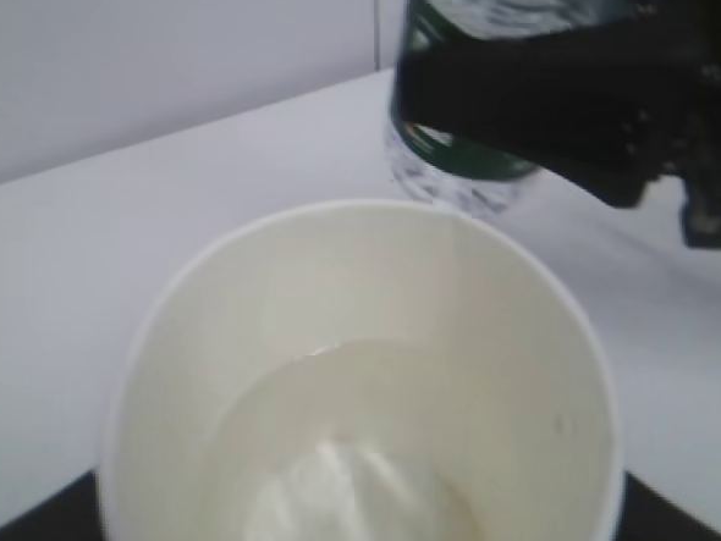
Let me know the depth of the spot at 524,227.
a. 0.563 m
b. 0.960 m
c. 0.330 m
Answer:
c
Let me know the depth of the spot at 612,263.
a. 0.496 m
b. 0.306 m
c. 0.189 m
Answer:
b
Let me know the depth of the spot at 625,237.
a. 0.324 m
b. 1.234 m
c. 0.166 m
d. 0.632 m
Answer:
a
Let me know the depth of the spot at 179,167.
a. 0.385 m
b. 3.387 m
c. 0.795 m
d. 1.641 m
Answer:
a
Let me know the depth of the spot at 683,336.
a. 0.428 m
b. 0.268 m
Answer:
b
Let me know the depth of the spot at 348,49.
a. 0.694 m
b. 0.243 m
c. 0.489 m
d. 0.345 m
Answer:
c
